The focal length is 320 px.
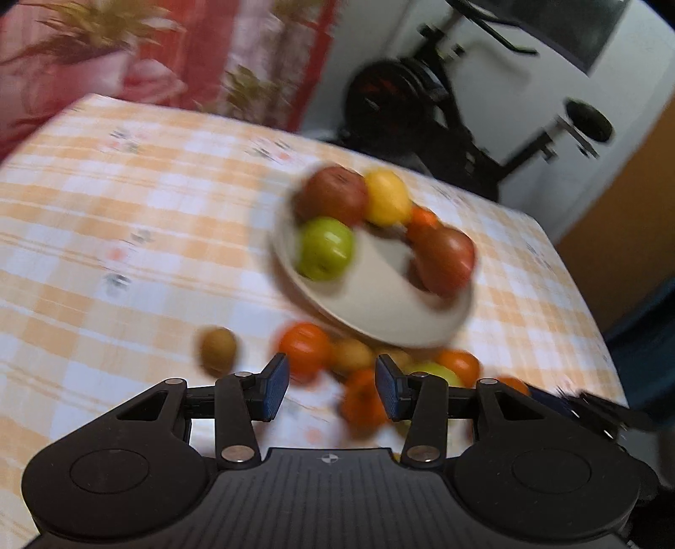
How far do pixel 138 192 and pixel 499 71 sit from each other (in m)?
1.47

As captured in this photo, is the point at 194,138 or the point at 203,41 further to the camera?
the point at 203,41

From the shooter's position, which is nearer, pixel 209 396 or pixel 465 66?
pixel 209 396

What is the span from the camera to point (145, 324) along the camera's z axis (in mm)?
185

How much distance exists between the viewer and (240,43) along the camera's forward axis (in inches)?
21.27

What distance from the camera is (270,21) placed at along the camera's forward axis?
54.1 centimetres

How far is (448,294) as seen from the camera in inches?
10.53

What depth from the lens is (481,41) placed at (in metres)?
0.97

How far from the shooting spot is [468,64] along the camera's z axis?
1.08 m

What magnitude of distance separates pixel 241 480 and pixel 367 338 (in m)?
0.17

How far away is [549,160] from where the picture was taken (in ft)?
2.82

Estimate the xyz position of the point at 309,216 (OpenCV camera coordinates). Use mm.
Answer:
(-17, -59, 258)

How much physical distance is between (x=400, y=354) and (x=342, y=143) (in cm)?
138.8

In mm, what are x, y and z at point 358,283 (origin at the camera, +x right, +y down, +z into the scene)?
(25, -2, 266)

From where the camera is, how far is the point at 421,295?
0.930ft

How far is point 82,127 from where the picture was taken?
277 millimetres

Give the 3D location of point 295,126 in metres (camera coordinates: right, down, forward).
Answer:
(-0.115, -0.531, 0.950)

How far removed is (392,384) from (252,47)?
0.79 metres

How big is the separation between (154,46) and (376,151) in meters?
1.09

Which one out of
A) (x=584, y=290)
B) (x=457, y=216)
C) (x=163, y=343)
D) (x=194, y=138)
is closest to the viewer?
(x=163, y=343)

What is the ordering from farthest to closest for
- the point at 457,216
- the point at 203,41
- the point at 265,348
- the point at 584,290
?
the point at 584,290
the point at 203,41
the point at 457,216
the point at 265,348

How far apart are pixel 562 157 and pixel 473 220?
3.446ft

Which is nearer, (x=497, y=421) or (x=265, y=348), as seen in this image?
(x=497, y=421)
